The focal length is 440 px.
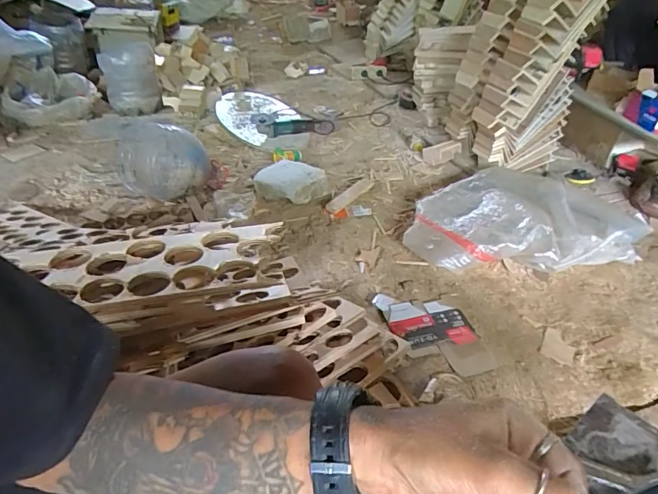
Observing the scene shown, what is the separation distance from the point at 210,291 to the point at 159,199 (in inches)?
44.52

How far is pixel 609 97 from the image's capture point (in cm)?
171.9

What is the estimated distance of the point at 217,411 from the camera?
274mm

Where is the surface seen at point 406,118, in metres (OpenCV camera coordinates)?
(0.404, -0.675, 2.301)

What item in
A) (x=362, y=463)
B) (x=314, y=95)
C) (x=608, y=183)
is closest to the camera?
(x=362, y=463)

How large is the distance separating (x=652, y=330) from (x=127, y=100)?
256.9 centimetres

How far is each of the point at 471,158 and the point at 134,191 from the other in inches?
52.41

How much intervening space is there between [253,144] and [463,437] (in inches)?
75.17

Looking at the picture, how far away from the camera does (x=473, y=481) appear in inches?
8.14

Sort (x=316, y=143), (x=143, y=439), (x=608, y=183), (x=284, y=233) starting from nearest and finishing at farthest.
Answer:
(x=143, y=439), (x=284, y=233), (x=608, y=183), (x=316, y=143)

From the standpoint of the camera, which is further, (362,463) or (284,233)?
(284,233)

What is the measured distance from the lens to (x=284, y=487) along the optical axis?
0.838 feet

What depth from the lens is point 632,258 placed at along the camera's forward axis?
133.5 cm

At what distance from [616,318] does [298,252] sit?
0.890 m

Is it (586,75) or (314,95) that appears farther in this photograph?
(314,95)

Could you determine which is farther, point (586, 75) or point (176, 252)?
point (586, 75)

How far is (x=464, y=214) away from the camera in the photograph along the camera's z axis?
1381 millimetres

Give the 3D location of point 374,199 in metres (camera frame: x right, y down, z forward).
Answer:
(0.163, -0.170, 1.580)

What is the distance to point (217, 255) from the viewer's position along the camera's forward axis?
0.671m

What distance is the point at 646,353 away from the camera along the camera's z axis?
42.02 inches

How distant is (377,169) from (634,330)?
40.48 inches

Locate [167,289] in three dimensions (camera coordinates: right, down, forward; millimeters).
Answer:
(-222, 59, 604)

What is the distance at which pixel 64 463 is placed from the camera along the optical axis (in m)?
0.282
